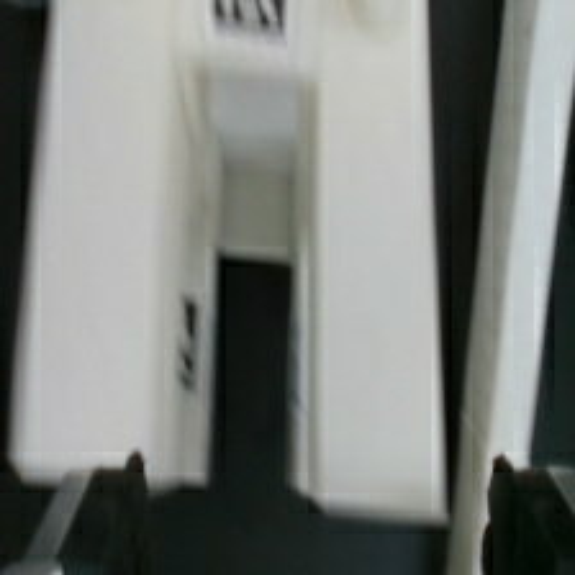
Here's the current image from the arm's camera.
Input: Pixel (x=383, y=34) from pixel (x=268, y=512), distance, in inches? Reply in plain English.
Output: Straight-line distance, pixel (x=383, y=34) to pixel (x=268, y=512): 6.9 in.
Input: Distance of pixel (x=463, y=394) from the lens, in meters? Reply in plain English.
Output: From the lens, pixel (x=463, y=394) is about 0.234 m away.
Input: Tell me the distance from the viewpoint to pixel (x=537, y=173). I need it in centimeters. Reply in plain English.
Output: From the viewpoint of this photo, pixel (x=537, y=173) is 19.1 cm away.
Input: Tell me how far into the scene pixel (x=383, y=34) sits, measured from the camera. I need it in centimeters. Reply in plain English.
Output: From the lens, pixel (x=383, y=34) is about 11.5 cm away.
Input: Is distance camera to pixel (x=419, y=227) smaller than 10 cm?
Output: Nope.
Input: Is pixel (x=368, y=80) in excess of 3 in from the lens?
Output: Yep.
